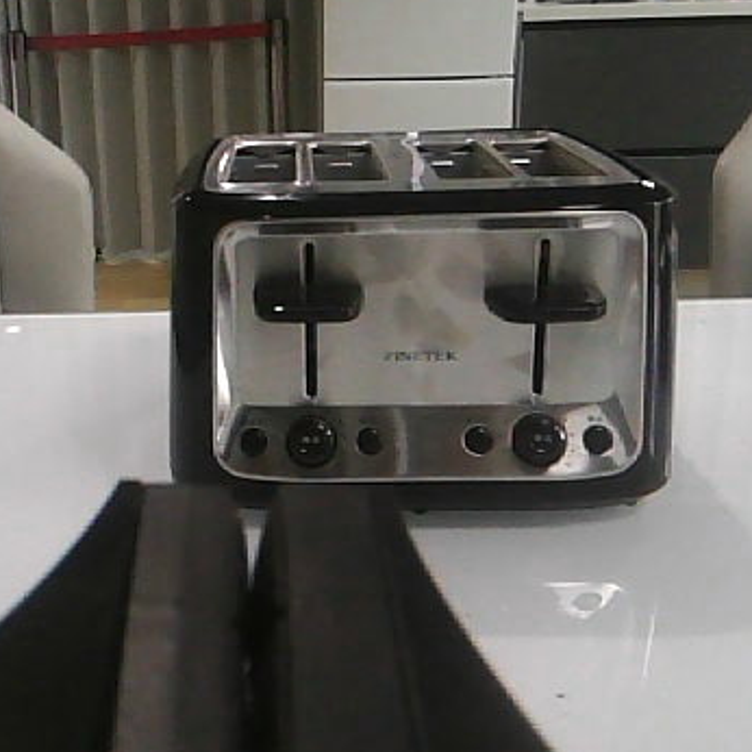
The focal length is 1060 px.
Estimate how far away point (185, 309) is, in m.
0.541
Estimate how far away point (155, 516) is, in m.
0.108
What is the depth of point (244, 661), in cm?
8.9
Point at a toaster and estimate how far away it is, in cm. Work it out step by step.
Position in the image: (431, 314)
Edge pixels: (172, 319), (672, 319)
Size in pixels = 672 − 172 = 500 px
Real size ≈ 25.0 cm
Depth = focal length × real size ÷ size in pixels = 1060 × 25.0 ÷ 500 = 53.0 cm
